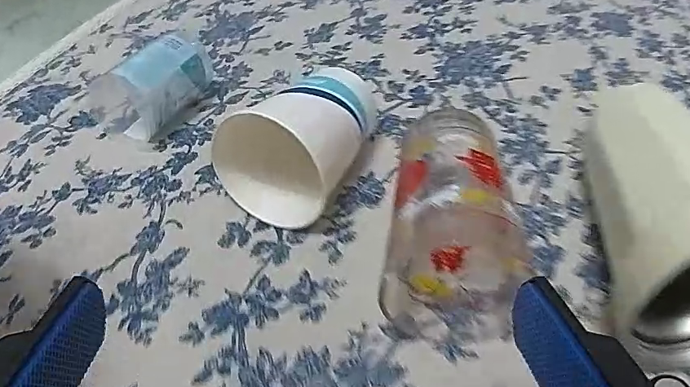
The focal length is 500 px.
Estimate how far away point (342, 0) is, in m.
0.509
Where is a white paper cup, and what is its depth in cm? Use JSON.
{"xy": [281, 155], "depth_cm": 25.2}
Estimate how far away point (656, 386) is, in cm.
6.4
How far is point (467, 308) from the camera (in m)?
0.218
